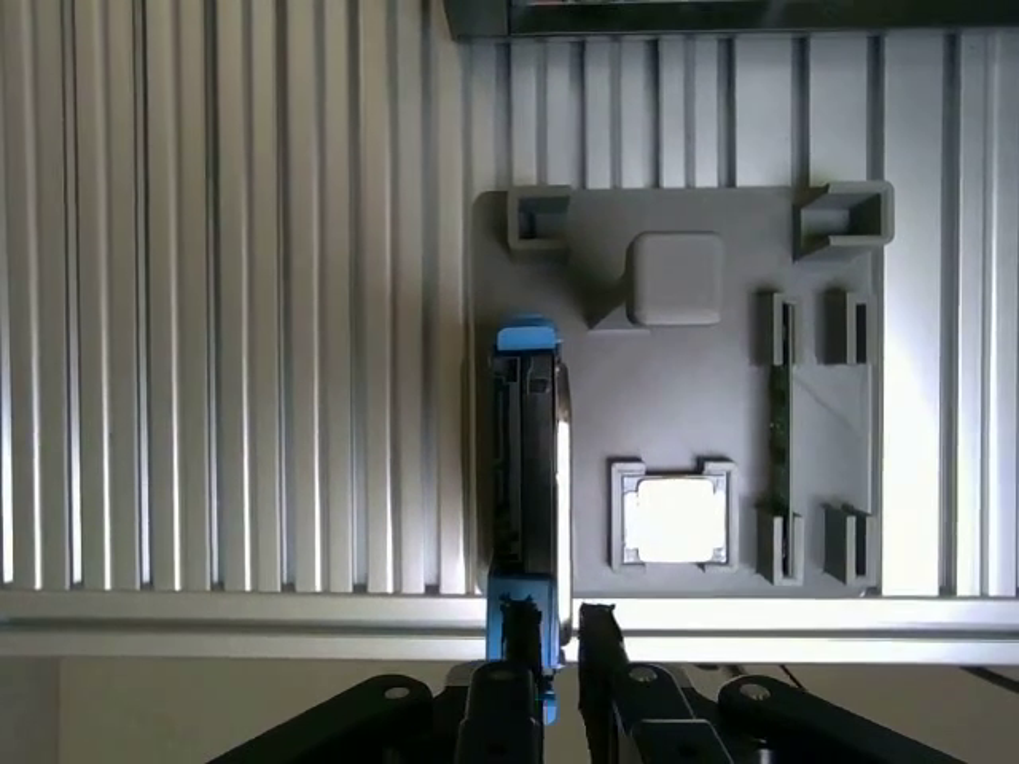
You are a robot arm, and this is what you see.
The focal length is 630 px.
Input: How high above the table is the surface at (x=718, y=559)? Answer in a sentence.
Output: It's 19 millimeters up.
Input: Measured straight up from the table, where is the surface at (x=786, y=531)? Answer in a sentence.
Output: Its height is 31 millimeters.
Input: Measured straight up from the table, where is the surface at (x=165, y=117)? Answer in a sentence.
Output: Its height is 0 millimeters.
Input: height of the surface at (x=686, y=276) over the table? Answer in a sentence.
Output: Its height is 146 millimeters.
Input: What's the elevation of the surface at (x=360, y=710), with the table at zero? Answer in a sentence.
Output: It's 249 millimeters up.
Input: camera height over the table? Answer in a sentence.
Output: It's 337 millimeters up.
